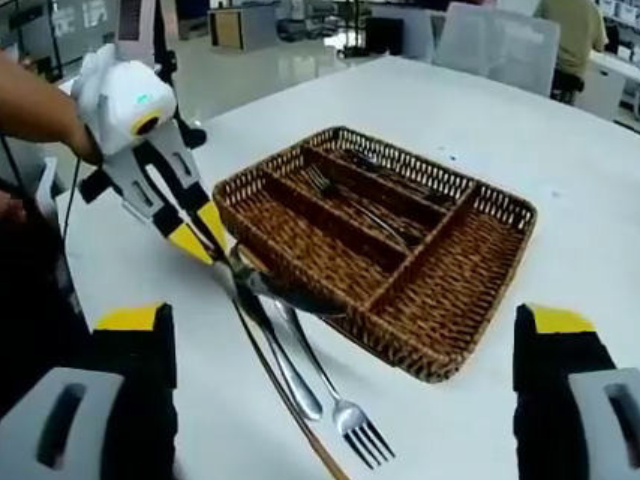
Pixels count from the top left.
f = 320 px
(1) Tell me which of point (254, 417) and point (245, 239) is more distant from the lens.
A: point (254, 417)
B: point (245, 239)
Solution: B
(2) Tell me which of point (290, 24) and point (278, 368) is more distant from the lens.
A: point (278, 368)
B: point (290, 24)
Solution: B
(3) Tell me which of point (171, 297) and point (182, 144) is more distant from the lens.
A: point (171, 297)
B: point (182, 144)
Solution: A
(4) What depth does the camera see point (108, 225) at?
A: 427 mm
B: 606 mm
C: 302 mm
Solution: A
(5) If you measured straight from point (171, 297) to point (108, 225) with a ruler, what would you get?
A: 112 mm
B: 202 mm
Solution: B
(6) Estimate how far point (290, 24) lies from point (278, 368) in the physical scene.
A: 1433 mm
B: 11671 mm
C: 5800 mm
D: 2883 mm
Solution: C
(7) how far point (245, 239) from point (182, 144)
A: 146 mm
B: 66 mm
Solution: A
